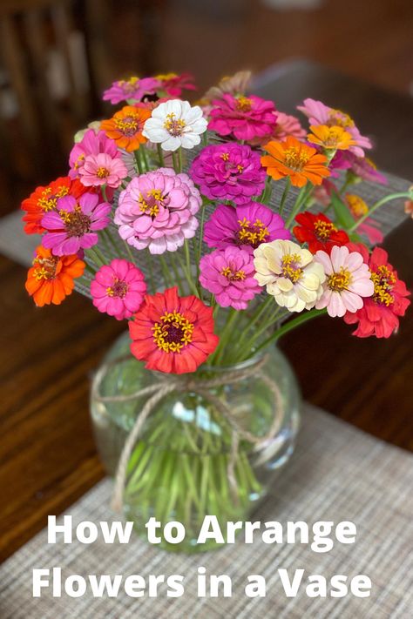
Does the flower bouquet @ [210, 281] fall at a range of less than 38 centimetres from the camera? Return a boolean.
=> false
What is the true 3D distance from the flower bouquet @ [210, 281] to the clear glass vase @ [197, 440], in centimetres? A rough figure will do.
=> 23 centimetres
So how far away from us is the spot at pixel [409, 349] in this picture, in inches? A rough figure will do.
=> 44 inches
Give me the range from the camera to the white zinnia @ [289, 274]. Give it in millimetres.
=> 678 millimetres
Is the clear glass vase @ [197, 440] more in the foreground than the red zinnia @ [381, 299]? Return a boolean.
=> false
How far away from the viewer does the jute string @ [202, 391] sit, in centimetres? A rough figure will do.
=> 85 centimetres
